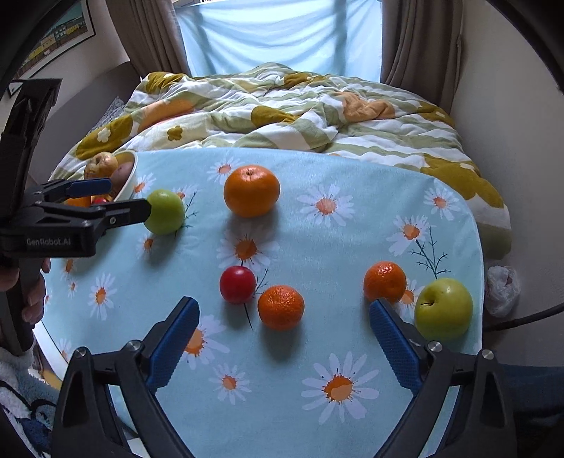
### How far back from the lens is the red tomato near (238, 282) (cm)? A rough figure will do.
Depth: 17 cm.

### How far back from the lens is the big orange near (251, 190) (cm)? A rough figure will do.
Depth: 20 cm.

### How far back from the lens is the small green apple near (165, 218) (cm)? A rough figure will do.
Depth: 21 cm.

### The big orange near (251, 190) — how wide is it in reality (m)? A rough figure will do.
Around 0.05 m, I'd say.

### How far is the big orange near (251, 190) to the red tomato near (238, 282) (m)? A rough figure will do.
Looks like 0.09 m.

